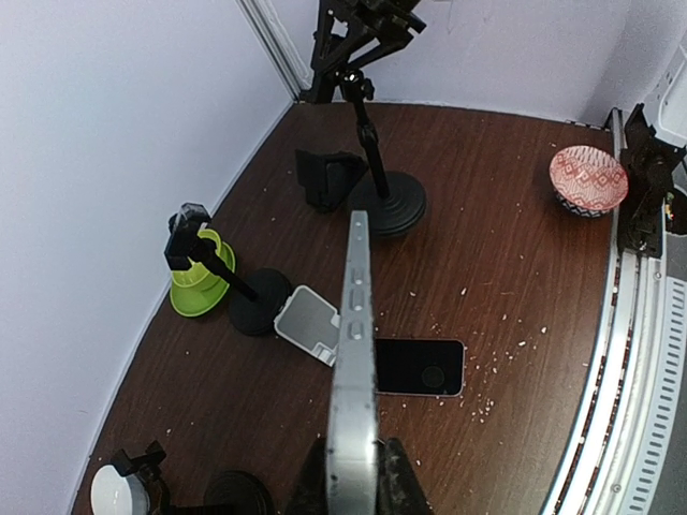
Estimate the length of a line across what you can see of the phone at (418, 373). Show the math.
Actual span ≈ 6.7 cm
Endpoints: (418, 394), (420, 340)
Span in pixels = √((420 - 418)² + (394 - 340)²) = 54 px
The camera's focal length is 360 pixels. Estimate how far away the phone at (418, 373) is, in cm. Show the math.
Distance = focal length × actual span / span in pixels = 360 × 6.7 / 54 = 44.7 cm
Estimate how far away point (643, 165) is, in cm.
33.0
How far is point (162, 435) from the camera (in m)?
0.50
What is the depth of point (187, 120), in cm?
62.2
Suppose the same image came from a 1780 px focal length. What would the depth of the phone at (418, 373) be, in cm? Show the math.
Distance = focal length × actual span / span in pixels = 1780 × 6.7 / 54 = 220.9 cm
